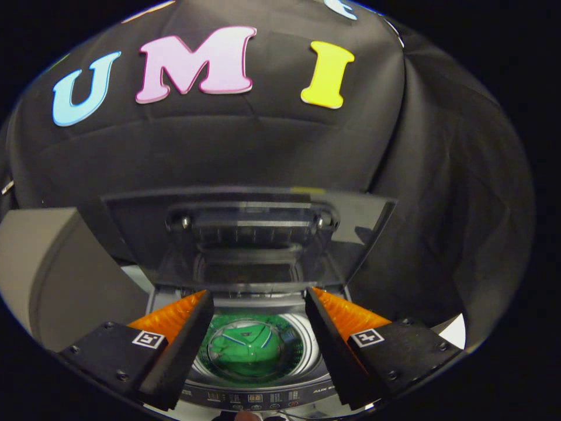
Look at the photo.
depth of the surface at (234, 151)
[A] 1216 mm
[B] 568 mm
[B]
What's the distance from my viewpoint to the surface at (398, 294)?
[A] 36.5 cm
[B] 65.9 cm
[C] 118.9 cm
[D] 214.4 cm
[B]
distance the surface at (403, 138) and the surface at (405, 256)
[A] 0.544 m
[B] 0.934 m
[A]
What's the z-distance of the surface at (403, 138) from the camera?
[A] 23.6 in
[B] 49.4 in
[A]
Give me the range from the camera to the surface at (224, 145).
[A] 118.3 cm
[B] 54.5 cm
[B]
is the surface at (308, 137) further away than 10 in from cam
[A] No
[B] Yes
[B]
